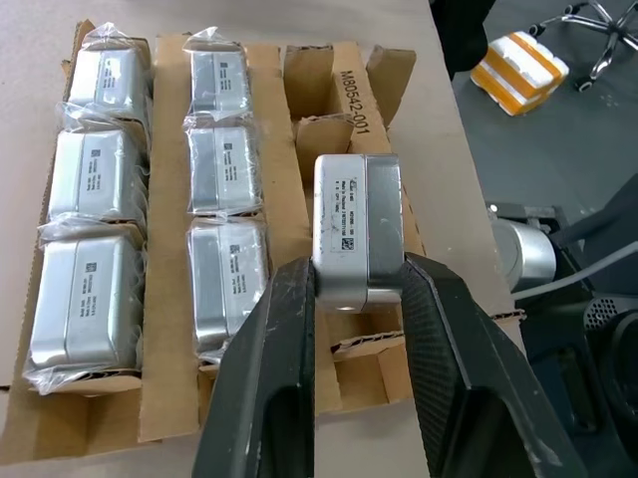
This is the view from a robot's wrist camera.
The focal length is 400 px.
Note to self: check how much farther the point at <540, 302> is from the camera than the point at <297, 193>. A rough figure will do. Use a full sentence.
Along the optical axis, the point at <540, 302> is offset behind the point at <297, 193> by 161 millimeters.
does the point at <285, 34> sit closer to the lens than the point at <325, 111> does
No
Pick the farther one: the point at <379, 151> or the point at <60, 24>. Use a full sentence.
Of the pair the point at <379, 151> and the point at <60, 24>, the one farther out is the point at <60, 24>.
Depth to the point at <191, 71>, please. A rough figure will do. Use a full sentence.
From where the picture was taken, the point at <191, 71> is about 159 millimeters away.
